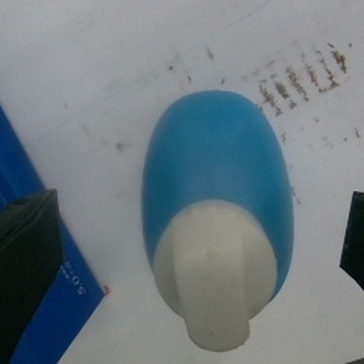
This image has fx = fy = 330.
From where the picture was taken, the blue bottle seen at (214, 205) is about 3.6 inches away.
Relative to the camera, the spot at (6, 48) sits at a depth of 10.6 inches.
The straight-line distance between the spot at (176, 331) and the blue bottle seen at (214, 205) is 9.9 inches.
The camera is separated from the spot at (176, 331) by 12.1 inches.
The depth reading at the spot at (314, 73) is 9.8 inches.
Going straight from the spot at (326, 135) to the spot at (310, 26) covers 3.2 inches.
